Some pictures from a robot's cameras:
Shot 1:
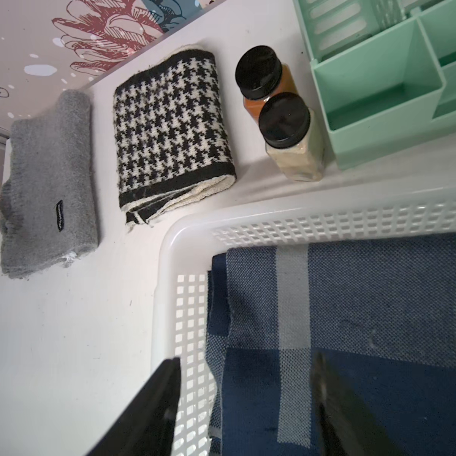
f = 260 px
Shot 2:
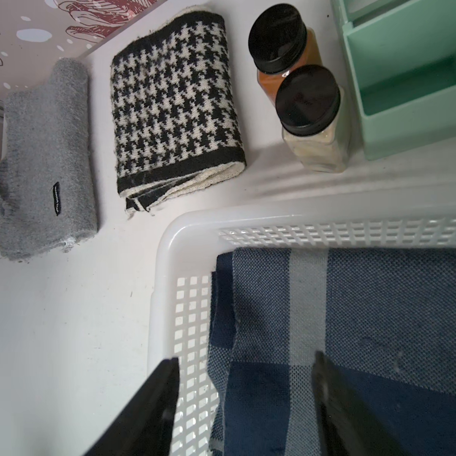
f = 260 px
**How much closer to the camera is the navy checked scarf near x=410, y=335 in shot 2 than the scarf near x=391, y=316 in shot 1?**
2.8 cm

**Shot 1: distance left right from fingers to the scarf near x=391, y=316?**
12.4 cm right

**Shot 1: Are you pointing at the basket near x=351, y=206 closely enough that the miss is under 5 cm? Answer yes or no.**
no

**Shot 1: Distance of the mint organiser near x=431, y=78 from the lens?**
19.9 cm

